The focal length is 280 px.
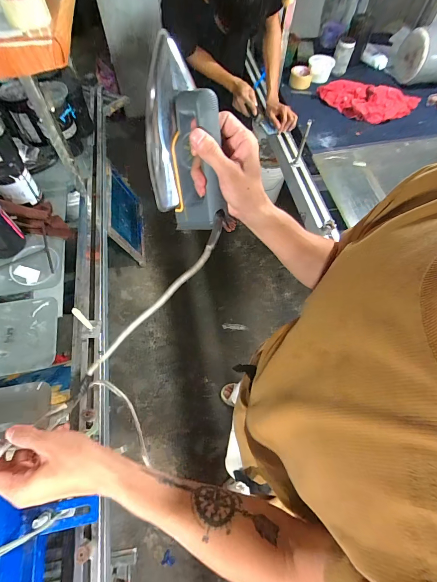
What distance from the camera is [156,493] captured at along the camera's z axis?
1.056ft

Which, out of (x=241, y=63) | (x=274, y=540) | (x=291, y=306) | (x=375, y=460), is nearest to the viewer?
(x=375, y=460)

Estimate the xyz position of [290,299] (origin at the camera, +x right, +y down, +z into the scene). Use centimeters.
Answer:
(43.6, 5.0, 172.1)

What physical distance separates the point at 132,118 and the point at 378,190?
218.7 centimetres

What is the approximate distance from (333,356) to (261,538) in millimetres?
223

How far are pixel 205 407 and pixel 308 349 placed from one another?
1.259m

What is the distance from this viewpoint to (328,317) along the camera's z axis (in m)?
0.302

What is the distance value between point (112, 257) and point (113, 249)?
1.97 inches

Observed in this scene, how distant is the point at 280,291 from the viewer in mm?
1742

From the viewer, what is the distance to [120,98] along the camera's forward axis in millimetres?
1384

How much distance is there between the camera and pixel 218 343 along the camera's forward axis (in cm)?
159.6

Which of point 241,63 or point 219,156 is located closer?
point 219,156

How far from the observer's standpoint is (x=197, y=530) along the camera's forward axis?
1.020 ft

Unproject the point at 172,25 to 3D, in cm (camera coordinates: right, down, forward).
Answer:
(-16.1, -93.2, 99.3)

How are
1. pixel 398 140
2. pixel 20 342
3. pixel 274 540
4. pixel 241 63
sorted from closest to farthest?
pixel 274 540
pixel 20 342
pixel 398 140
pixel 241 63

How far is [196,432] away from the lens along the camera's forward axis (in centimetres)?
139.2

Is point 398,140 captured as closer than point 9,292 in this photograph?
No

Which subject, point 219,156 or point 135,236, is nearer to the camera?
point 219,156

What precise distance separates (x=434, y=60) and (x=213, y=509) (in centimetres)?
177.6

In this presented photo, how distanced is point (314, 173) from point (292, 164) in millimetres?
100

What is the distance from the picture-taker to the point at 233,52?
1.180 meters

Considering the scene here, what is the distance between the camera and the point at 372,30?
1.370 metres

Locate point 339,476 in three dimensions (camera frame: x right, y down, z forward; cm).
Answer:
(9.8, 15.0, 23.0)
